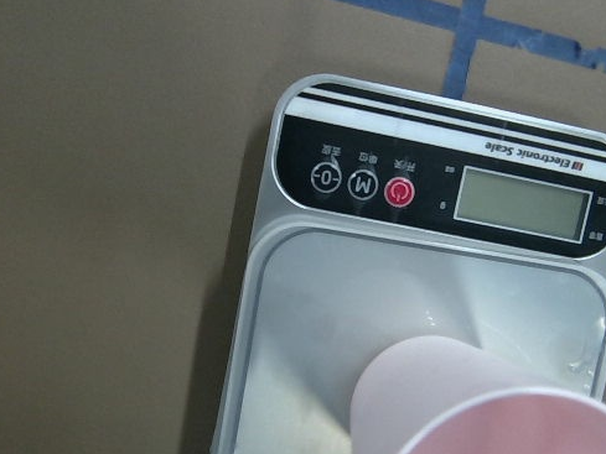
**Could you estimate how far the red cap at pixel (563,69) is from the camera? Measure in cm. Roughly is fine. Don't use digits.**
not in view

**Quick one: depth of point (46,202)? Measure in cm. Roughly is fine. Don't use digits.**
twenty-three centimetres

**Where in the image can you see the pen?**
not visible

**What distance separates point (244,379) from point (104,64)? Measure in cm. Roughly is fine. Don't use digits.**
thirteen centimetres

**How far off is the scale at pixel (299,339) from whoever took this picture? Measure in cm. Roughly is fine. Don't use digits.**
twenty-two centimetres

